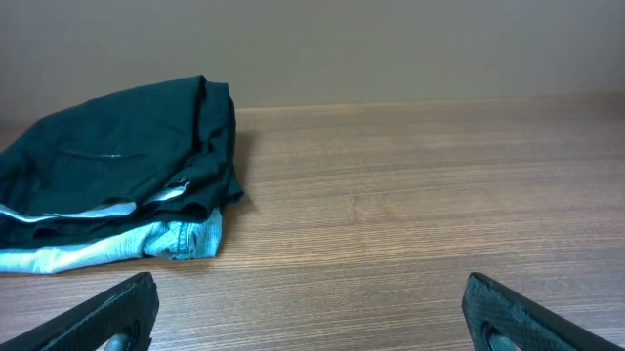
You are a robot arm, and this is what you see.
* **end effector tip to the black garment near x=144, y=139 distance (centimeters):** 37.2
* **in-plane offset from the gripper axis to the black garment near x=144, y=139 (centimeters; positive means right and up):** -21.0, -6.0
